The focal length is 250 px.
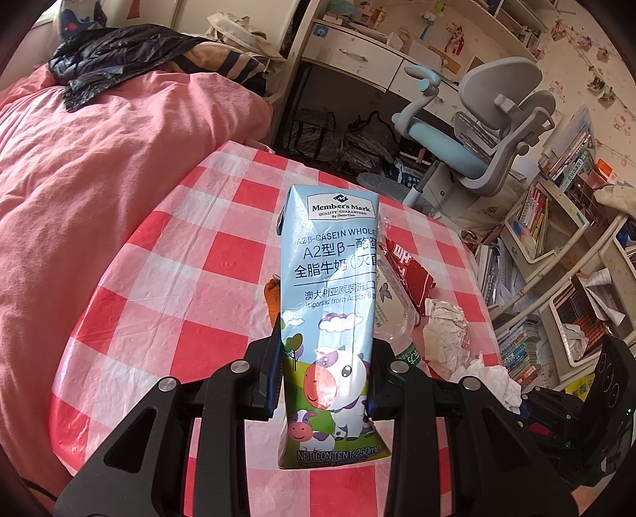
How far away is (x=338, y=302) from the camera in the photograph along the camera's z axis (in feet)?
0.30

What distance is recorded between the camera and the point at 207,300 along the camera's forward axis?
7.87 inches

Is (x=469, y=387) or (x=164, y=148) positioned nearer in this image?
(x=469, y=387)

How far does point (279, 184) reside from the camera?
0.35 m

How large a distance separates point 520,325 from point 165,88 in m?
1.23

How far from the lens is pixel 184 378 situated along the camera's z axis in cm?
14.9

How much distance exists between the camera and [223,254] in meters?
0.24

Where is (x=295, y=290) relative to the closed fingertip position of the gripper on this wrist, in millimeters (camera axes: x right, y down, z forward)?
(-8, -22, -34)

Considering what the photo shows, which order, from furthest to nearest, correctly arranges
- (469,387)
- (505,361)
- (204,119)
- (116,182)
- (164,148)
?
(505,361)
(204,119)
(164,148)
(116,182)
(469,387)

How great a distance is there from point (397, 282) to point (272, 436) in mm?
156

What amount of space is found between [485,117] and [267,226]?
715 millimetres

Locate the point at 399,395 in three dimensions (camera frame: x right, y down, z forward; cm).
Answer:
(2.8, 4.6, 7.1)

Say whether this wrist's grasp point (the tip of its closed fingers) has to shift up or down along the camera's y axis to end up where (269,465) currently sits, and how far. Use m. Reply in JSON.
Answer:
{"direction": "down", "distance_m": 0.114}

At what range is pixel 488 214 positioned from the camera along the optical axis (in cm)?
82.9

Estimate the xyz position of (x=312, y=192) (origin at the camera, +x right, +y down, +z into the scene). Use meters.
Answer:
(-0.002, -0.028, 0.101)

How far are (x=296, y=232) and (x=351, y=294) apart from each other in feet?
0.11

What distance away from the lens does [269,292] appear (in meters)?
0.22

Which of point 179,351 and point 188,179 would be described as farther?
point 188,179

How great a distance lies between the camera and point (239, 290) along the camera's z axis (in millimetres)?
219

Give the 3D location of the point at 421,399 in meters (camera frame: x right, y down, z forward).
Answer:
(0.032, 0.043, 0.061)

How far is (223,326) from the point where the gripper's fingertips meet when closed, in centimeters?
10.0

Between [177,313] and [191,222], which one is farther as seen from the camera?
[191,222]

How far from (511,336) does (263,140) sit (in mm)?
1126

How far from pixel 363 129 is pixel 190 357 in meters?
1.53

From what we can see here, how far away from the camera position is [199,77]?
39.0 cm

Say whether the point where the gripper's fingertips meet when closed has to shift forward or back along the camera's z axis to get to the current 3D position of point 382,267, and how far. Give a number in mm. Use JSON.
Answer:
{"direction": "forward", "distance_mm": 58}

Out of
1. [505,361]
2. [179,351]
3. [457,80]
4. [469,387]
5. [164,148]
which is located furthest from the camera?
[457,80]
